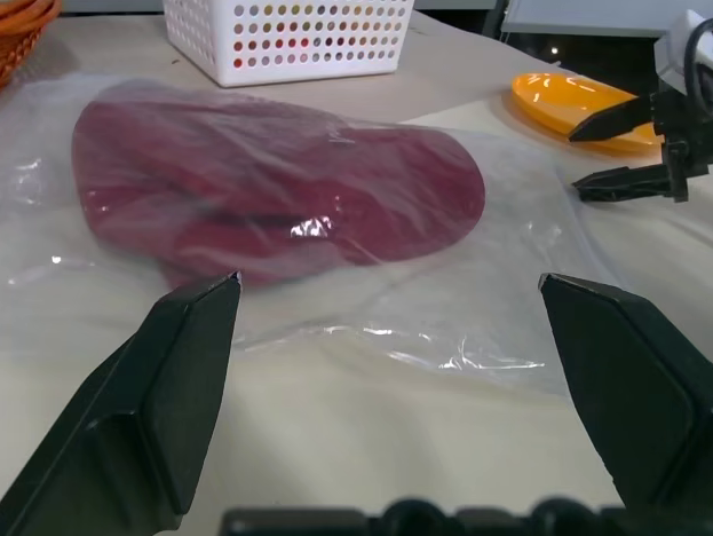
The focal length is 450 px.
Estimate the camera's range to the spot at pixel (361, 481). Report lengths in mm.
161 mm.
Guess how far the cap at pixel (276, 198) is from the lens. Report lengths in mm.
224 mm.
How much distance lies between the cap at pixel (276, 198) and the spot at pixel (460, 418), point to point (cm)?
13.3 cm.
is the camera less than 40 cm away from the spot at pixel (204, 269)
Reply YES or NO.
YES.
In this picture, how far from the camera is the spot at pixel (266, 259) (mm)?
223 mm.
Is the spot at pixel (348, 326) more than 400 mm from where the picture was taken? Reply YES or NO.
NO.
